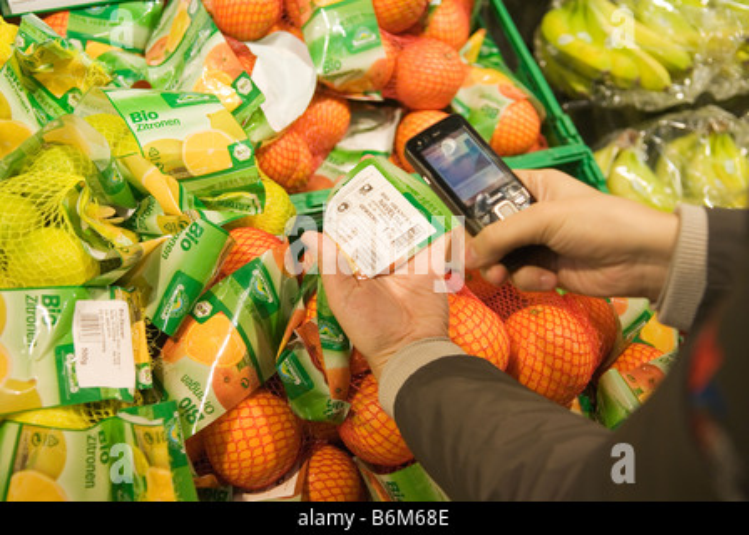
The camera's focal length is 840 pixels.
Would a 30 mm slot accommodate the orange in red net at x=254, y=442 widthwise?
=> no
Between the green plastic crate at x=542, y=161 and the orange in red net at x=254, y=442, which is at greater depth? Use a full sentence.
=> Between the green plastic crate at x=542, y=161 and the orange in red net at x=254, y=442, the object deeper in the scene is the green plastic crate.
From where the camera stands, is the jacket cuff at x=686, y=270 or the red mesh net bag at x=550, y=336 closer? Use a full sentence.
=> Comparing the jacket cuff at x=686, y=270 with the red mesh net bag at x=550, y=336, the nearer to the camera is the jacket cuff.
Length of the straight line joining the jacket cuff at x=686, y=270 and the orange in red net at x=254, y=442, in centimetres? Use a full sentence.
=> The orange in red net at x=254, y=442 lies at a distance from the jacket cuff at x=686, y=270 of about 30.2 cm.
